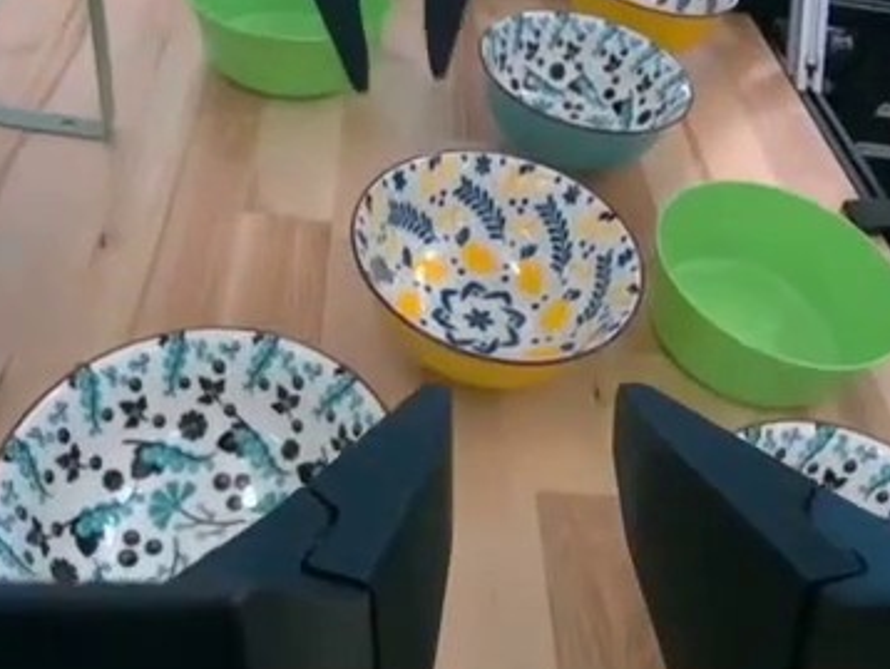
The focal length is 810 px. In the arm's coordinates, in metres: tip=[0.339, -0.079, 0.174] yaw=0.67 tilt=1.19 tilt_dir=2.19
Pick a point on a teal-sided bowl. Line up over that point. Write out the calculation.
Teal-sided bowl: pixel (180, 488)
Going straight down, the gripper lands: below the picture
Gap right in the picture ≈ -0.090 m
Gap up in the picture ≈ 0.091 m
Picture right, in the arm's axes = (cos(yaw), sin(yaw)) = (cos(0.67), sin(0.67)) = (0.784, 0.621)
Picture up, in the arm's axes = (-sin(yaw), cos(yaw)) = (-0.621, 0.784)
Move = gap right * picture right + gap up * picture up = -0.090 * (0.784, 0.621) + 0.091 * (-0.621, 0.784) = (-0.127, 0.015) m
Target = tip + move = (0.339, -0.079) + (-0.127, 0.015) = (0.212, -0.064) m
Length of the move = sqrt((-0.127)^2 + 0.015^2) = 0.128 m
Lined up to begin with (within 0.02 m)? 0.128 >= 0.02, so no
